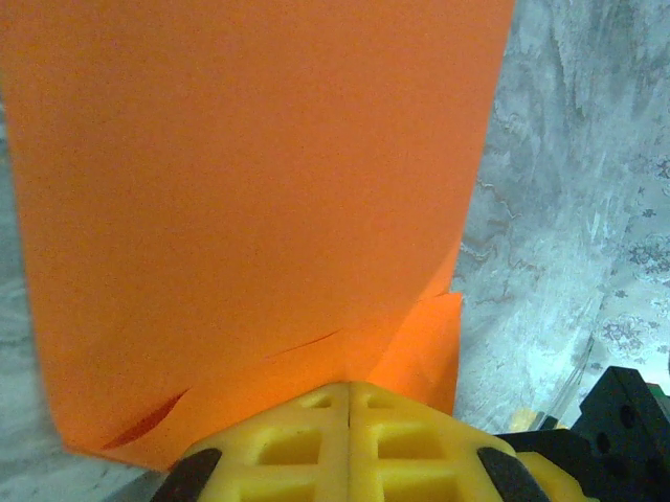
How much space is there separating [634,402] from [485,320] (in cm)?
5.6

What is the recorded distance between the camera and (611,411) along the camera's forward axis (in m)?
0.127

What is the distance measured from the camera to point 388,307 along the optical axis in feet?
0.325

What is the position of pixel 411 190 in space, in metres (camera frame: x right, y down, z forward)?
(0.016, -0.014, 0.092)

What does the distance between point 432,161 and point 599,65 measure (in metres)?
0.147

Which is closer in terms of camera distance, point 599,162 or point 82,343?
point 82,343

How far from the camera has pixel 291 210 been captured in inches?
2.62

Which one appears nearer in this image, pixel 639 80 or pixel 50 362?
pixel 50 362

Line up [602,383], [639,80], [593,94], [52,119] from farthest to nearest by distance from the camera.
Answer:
[639,80], [593,94], [602,383], [52,119]

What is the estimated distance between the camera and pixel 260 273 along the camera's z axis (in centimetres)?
6.5

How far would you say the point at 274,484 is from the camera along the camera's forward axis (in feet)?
0.192

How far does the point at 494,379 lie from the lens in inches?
8.06

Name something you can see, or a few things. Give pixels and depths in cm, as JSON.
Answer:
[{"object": "paper", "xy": [263, 188], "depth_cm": 6.1}]

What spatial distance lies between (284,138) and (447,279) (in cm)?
7.5

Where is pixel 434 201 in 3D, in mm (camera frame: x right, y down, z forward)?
(24, -13, 102)

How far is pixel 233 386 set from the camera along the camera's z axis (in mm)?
68

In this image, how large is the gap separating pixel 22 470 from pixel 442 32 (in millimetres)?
98

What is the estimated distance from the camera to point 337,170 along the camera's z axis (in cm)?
7.2
